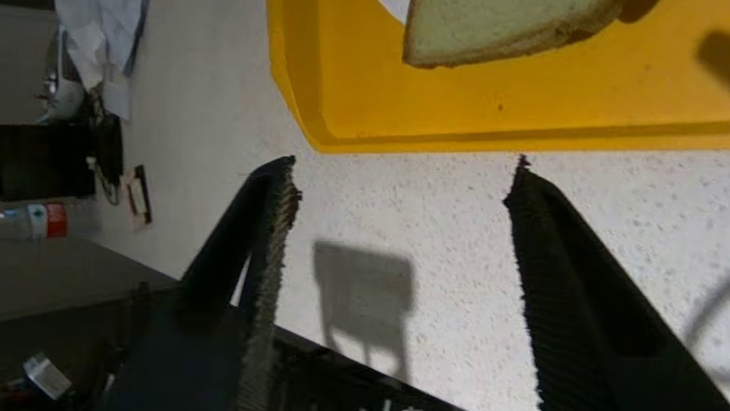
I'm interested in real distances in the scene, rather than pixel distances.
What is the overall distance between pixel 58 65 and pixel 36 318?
877 millimetres

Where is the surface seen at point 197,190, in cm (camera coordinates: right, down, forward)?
(-18.9, -1.7, 61.3)

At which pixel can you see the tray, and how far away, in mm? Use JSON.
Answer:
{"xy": [567, 106], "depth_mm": 287}

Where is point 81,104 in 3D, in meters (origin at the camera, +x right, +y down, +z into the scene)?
(-0.432, -0.153, 0.819)

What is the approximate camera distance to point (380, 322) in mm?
413

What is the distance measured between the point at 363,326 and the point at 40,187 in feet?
2.111

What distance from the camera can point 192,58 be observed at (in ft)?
1.948

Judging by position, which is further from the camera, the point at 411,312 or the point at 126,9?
the point at 126,9

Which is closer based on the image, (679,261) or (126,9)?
(679,261)

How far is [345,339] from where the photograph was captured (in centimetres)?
44.6

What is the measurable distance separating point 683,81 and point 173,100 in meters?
0.538

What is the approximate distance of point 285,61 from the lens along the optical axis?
17.01 inches

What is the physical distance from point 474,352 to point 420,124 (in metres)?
0.151

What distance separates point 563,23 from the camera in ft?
0.815

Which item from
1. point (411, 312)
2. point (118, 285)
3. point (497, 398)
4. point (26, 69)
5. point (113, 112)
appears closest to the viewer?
point (497, 398)

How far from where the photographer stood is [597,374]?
0.082 metres

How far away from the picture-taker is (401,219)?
1.269 ft

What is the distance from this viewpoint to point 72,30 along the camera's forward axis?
0.795 m
